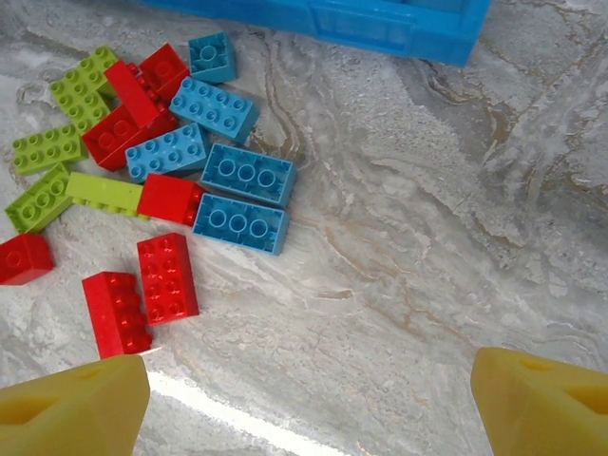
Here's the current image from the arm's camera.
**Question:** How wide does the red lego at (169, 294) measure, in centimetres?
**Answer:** Roughly 3.5 cm

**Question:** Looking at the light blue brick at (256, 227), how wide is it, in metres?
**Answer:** Roughly 0.031 m

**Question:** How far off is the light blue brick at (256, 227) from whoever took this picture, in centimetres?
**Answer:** Roughly 26.9 cm

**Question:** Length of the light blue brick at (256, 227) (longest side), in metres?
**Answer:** Roughly 0.067 m

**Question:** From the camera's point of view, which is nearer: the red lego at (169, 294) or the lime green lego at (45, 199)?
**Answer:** The red lego

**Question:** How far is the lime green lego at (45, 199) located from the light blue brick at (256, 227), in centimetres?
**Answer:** Roughly 19.4 cm

